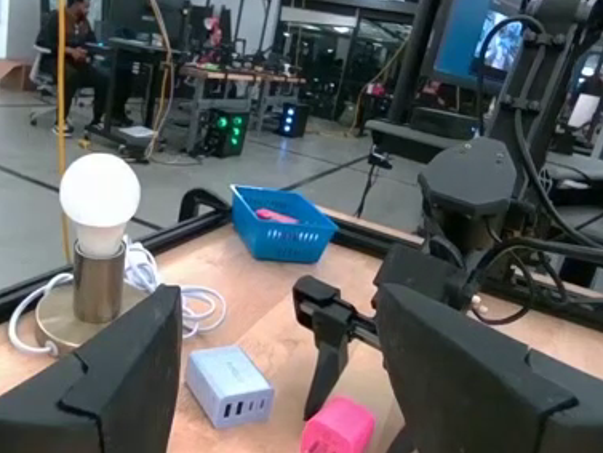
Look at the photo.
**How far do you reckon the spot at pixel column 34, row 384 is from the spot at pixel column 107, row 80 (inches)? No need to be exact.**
163 inches

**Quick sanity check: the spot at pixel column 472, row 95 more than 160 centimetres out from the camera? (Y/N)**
N

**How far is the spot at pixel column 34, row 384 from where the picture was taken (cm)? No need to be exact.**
Estimated at 6 centimetres.

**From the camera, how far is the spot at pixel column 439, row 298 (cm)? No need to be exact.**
35 centimetres.

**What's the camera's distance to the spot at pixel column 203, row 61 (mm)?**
About 4212 millimetres from the camera.

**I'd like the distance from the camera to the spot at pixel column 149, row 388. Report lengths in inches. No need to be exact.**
3 inches from the camera.

